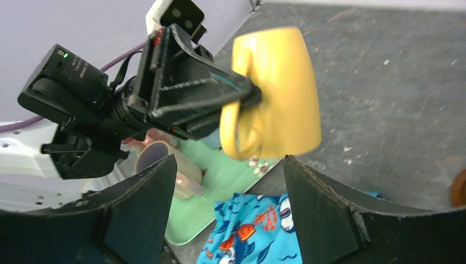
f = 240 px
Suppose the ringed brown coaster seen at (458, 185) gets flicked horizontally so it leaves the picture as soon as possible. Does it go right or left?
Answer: Right.
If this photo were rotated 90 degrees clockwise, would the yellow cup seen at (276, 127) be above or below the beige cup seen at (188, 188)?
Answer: Below.
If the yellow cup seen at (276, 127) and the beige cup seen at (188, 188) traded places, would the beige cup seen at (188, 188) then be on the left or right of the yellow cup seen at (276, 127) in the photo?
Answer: Right.
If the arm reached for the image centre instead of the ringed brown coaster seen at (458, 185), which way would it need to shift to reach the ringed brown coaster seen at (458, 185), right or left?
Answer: Right.
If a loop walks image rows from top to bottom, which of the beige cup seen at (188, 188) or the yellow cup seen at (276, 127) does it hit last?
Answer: The beige cup.
